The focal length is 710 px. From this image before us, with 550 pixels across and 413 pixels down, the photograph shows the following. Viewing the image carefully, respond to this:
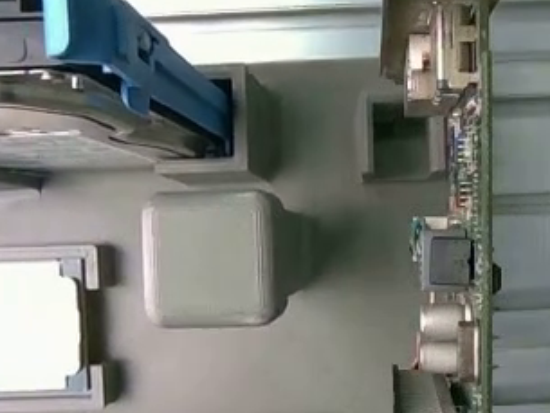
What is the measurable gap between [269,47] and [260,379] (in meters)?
0.137

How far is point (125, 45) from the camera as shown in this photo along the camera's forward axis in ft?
0.519

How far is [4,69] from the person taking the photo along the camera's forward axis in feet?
0.498

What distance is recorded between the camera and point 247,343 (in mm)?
293

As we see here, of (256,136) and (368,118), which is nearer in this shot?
(368,118)

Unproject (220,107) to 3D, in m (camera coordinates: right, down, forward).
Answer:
(-0.018, -0.034, 0.256)

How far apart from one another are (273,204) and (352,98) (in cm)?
14.7

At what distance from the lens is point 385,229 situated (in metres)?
0.286

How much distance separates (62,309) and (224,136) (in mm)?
96

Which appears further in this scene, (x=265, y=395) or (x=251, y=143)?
(x=265, y=395)

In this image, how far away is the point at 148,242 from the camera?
0.514ft

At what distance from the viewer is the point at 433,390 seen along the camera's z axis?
13.3 centimetres

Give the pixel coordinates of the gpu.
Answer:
(469, 229)

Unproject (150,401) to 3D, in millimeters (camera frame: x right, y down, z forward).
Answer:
(-50, 80, 298)

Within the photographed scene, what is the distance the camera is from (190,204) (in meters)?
0.154

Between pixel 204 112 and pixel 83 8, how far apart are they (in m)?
0.097

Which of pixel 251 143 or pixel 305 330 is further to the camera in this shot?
pixel 305 330

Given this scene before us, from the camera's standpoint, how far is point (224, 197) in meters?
0.154
